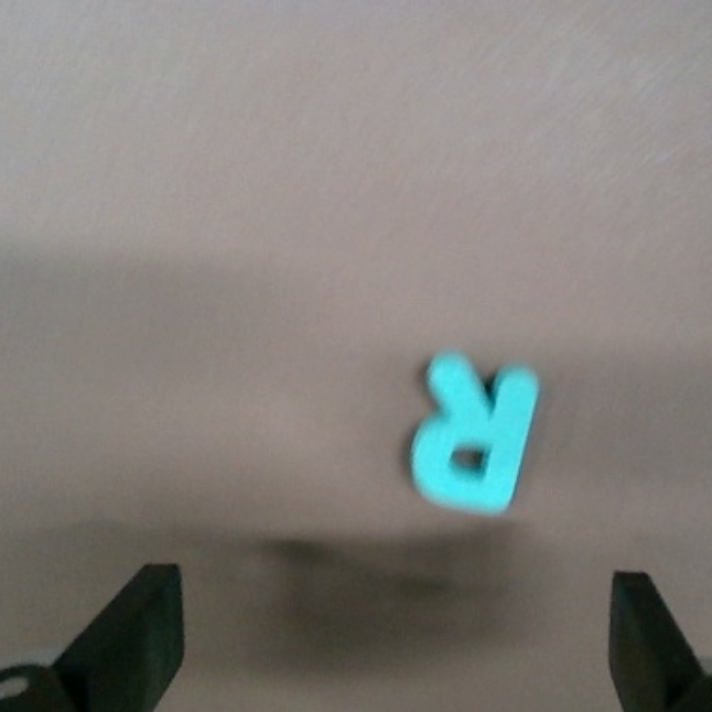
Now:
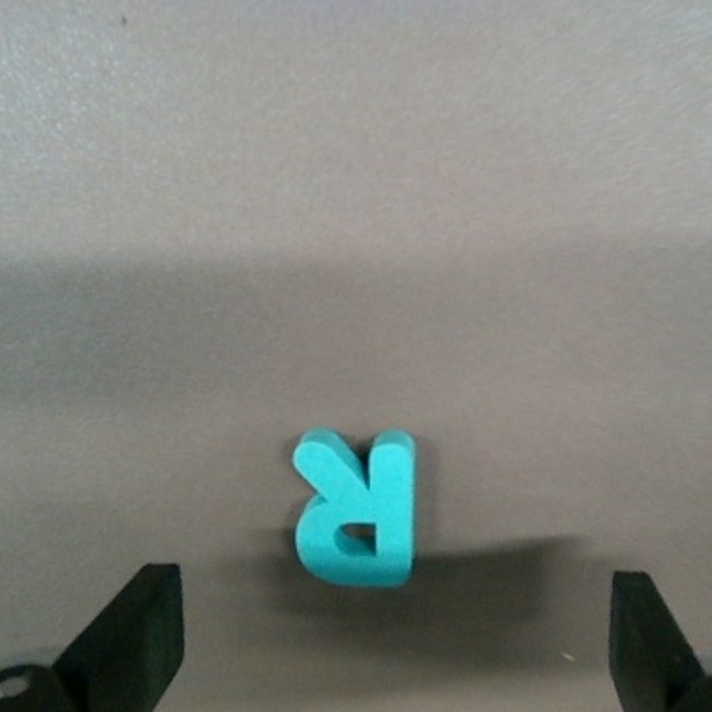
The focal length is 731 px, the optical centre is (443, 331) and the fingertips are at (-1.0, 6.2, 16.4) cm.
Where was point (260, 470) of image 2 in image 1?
[390, 384]
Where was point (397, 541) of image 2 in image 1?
[504, 470]
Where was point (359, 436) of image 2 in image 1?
[489, 365]
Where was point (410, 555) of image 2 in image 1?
[513, 484]
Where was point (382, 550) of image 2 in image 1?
[489, 476]
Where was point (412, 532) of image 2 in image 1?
[520, 462]
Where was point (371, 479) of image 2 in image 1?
[495, 407]
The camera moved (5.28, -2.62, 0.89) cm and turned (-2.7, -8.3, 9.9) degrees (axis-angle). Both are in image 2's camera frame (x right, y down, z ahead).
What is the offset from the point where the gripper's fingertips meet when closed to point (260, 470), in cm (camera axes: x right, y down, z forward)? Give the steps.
Same point in image 1: (390, 384)
Lens distortion: small
With the camera's turn undone = (390, 384) rotated by (2.7, 8.3, -9.9) degrees = (502, 349)
Disparity in x = 502 - 260 = 242 px
Pixels from centre = 502 - 443 = 59 px
Depth = (focal length * move right - pixels from centre * move ahead) / disparity = (731 * 5.28 - 59 * 0.89) / 242 = (3859.68 - 52.51) / 242 = 3807.17 / 242 = 15.7 cm
Right of the camera = (x - centre x) * depth / focal length = (260 - 443) * 15.7 / 731 = -3.9 cm
Down from the camera = (y - centre y) * depth / focal length = (470 - 331) * 15.7 / 731 = 3.0 cm
Offset = (right, down, depth) - fingertips = (-3.9, 3.0, 15.7) - (-1.0, 6.2, 16.4) = (-2.9, -3.2, -0.7) cm
Between the fingers? no
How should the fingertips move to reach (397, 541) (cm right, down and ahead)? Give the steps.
Same point in image 1: (504, 470)
Lens distortion: small
With the camera's turn undone = (504, 470) rotated by (2.7, 8.3, -9.9) degrees = (632, 416)
Disparity in x = 632 - 397 = 235 px
Pixels from centre = 632 - 443 = 189 px
Depth = (focal length * move right - pixels from centre * move ahead) / disparity = (731 * 5.28 - 189 * 0.89) / 235 = (3859.68 - 168.21) / 235 = 3691.47 / 235 = 15.7 cm
Right of the camera = (x - centre x) * depth / focal length = (397 - 443) * 15.7 / 731 = -1.0 cm
Down from the camera = (y - centre y) * depth / focal length = (541 - 331) * 15.7 / 731 = 4.5 cm
Offset = (right, down, depth) - fingertips = (-1.0, 4.5, 15.7) - (-1.0, 6.2, 16.4) = (0.0, -1.7, -0.7) cm
Between the fingers? maybe
